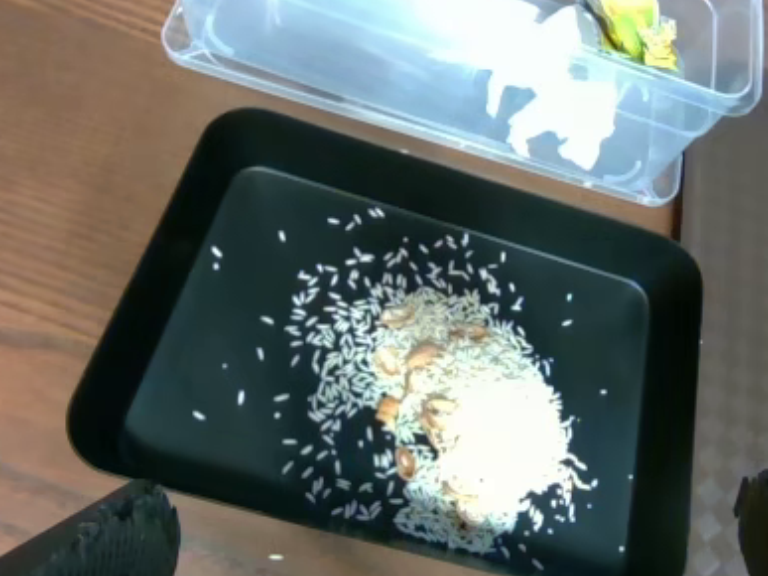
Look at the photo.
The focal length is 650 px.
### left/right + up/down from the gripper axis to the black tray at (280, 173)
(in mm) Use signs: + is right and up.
[-95, -32]

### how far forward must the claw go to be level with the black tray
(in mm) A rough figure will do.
278

